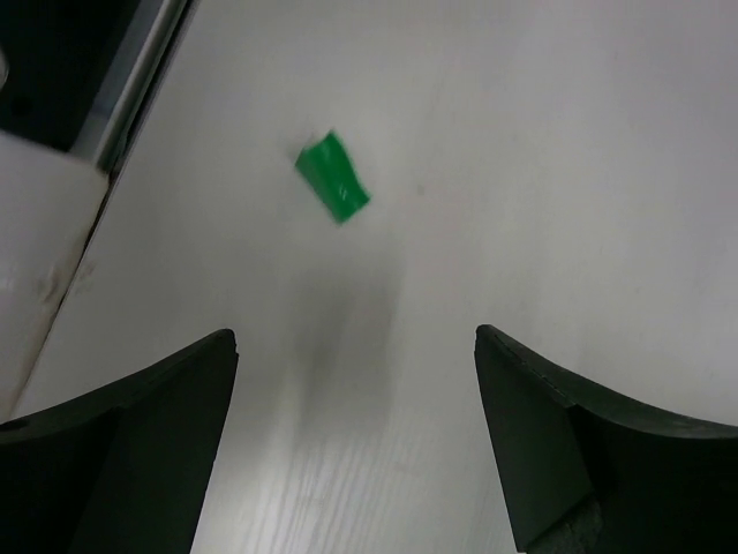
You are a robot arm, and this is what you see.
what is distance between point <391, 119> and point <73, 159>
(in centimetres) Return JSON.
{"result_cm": 12.9}

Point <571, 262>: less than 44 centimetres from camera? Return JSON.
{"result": true}

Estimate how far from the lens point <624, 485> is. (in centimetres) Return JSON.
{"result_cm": 6.2}

